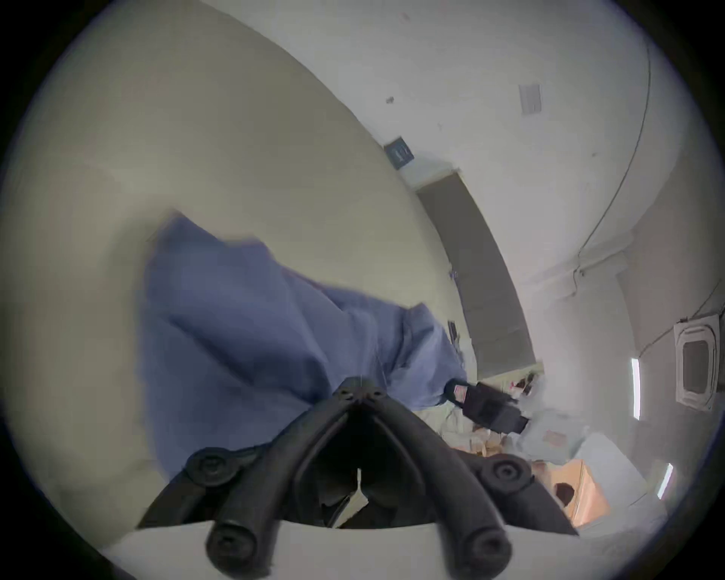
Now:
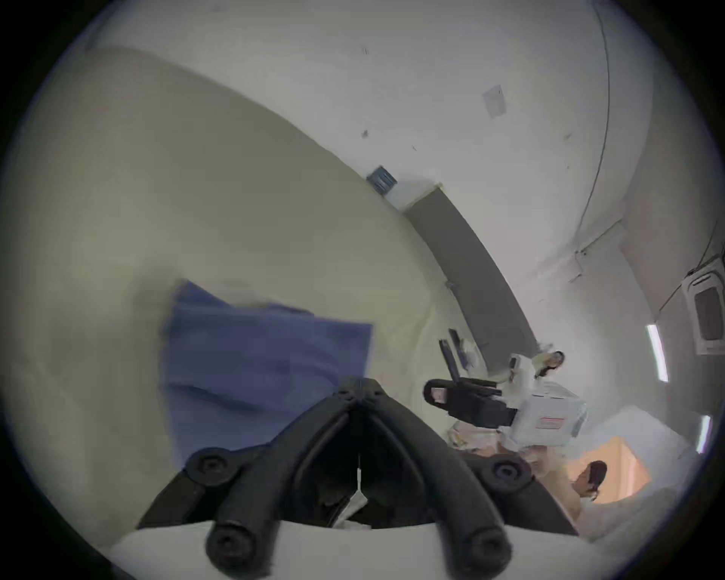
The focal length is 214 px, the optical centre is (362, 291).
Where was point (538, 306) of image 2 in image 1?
[533, 315]
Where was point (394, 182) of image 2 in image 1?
[411, 158]
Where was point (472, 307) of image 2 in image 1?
[473, 303]
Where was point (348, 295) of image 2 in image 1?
[351, 257]
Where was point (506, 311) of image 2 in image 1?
[508, 313]
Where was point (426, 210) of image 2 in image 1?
[439, 193]
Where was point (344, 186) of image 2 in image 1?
[359, 147]
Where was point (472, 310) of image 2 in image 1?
[472, 306]
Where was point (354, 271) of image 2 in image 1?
[361, 232]
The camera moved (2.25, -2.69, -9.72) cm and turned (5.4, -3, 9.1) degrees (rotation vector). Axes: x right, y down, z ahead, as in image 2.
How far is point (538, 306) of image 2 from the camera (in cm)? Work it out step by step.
Match in image 1: (533, 315)
Lens distortion: too large to triangulate
Depth by eye ~ 134.5 cm
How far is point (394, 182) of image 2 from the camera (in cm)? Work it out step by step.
Match in image 1: (411, 158)
Lens distortion: too large to triangulate
Depth by eye ~ 121.4 cm
